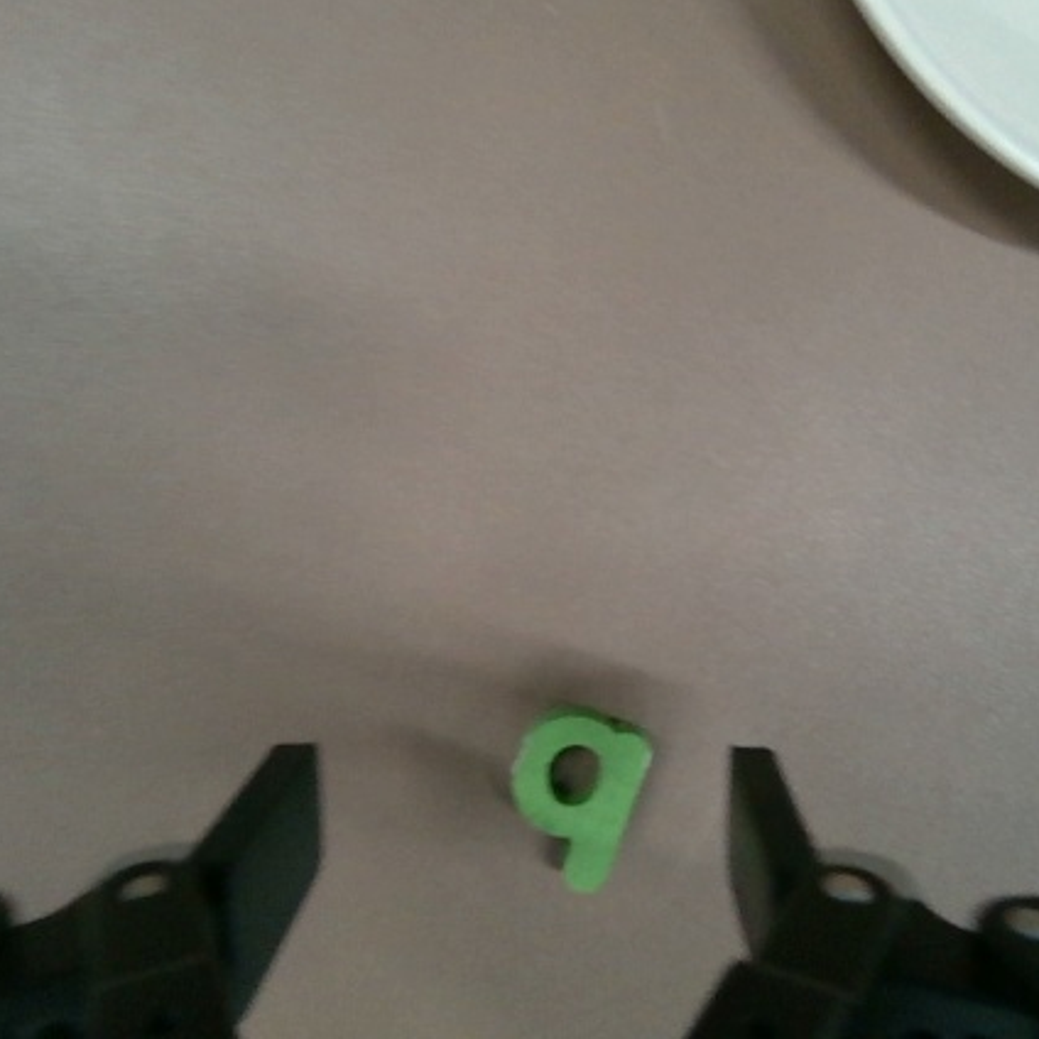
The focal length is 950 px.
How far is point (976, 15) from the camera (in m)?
0.174
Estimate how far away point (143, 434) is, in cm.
17.9
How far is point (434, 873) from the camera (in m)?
0.185
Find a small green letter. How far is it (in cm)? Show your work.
Position in the image: (581, 817)
Endpoints: (513, 775), (628, 816)
Apparent size = √((628 - 513)² + (816 - 775)²) = 122 px
Real size ≈ 2.3 cm
Distance from the camera = focal length × real size / apparent size = 950 × 2.3 / 122 = 17.9 cm
